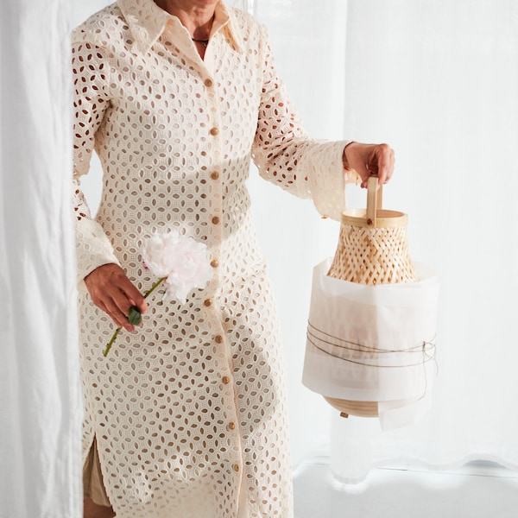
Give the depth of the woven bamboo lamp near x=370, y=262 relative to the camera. It's 7.7 feet away.
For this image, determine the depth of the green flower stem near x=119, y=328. 7.4 feet from the camera.
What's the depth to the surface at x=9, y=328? Its depth is about 6.0 feet.
